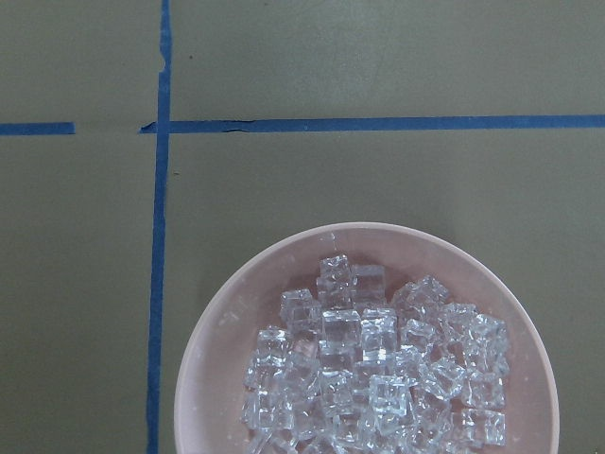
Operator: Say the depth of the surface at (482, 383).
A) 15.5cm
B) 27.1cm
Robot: B)
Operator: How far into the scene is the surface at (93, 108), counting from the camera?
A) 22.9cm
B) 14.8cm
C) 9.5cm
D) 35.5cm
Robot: D)
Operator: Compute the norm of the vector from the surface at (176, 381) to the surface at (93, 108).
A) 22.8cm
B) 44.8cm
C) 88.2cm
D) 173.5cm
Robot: A)
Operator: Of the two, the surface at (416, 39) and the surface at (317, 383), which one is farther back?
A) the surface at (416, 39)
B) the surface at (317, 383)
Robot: A)
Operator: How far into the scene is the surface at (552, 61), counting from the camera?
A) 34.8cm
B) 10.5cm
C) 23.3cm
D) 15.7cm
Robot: A)
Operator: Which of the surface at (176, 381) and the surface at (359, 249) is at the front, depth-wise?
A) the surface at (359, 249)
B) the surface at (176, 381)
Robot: A)
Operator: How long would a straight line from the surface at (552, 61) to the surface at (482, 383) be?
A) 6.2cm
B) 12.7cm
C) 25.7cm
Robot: C)
